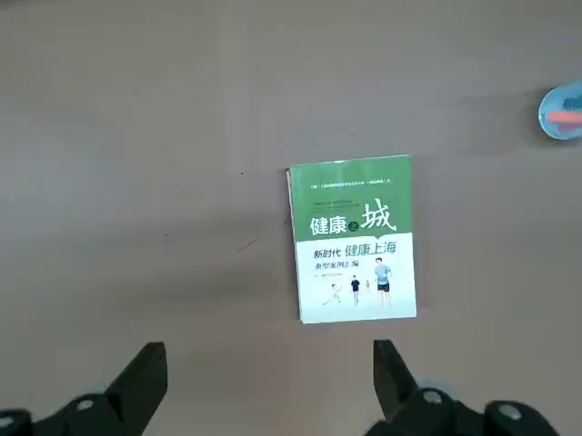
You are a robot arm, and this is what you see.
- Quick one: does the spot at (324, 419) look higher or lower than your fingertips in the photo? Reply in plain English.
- In the photo, the spot at (324, 419) appears lower than the fingertips.
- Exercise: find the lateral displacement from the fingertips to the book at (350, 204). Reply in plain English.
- Roughly 9 cm to the right for the book at (350, 204).
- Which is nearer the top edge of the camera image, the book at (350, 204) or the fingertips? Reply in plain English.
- The book at (350, 204) is nearer the top of the camera image than the fingertips.
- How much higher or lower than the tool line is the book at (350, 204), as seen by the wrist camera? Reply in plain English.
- You need 3 cm up.
